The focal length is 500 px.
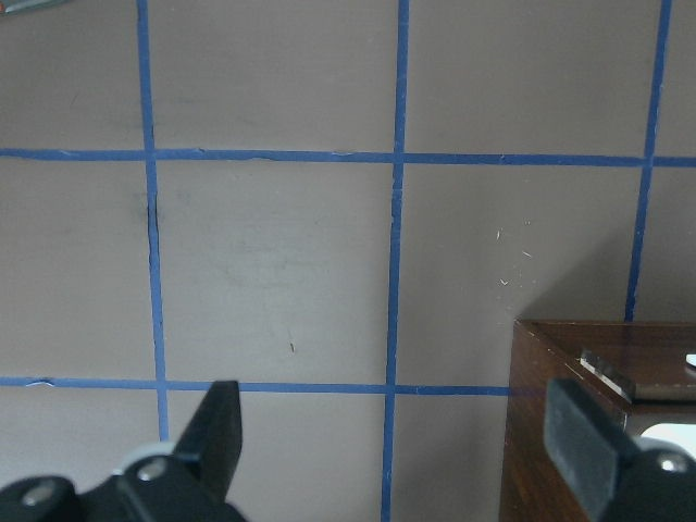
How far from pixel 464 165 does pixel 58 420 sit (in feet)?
1.603

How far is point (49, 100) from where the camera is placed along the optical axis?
0.481 metres

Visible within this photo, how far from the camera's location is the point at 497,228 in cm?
49.3

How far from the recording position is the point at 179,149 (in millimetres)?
484

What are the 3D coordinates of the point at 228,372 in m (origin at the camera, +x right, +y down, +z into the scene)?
(-0.126, 0.115, 0.512)

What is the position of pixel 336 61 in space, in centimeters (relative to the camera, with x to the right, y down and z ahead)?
(-1.5, -18.7, 47.4)

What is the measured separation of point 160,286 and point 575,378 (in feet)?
1.265

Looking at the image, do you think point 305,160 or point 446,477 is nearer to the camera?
point 305,160

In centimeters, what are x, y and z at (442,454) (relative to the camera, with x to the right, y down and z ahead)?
(9.3, 20.2, 52.2)

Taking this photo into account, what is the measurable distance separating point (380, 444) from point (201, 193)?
31.2 centimetres

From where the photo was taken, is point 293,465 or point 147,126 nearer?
point 147,126

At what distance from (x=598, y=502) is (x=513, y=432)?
42.2 cm

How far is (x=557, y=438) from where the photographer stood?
5.06 inches

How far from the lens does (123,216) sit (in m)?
0.493

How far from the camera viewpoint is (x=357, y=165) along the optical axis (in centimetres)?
48.6

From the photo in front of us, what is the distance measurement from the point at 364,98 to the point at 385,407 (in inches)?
12.11

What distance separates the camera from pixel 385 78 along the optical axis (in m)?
0.475

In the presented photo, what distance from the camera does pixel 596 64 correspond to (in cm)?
47.4

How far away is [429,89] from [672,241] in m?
0.282

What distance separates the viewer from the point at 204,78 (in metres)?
0.476

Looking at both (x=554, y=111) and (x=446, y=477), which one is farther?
(x=446, y=477)
